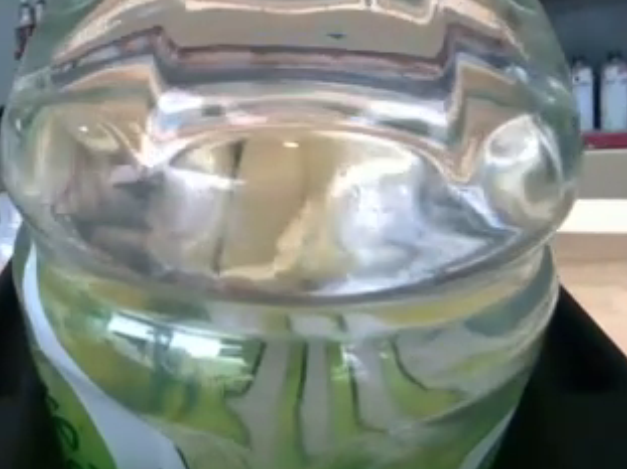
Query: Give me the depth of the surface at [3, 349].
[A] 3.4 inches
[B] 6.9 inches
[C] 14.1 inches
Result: [A] 3.4 inches
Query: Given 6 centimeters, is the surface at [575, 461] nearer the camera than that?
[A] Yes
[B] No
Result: [B] No
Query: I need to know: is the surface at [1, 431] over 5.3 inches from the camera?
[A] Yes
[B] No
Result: [B] No
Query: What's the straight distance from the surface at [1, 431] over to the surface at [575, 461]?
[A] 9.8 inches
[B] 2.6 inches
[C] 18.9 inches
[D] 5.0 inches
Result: [B] 2.6 inches
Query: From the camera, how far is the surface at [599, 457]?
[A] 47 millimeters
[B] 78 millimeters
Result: [B] 78 millimeters
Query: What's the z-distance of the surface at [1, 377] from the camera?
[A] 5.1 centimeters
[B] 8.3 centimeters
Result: [B] 8.3 centimeters
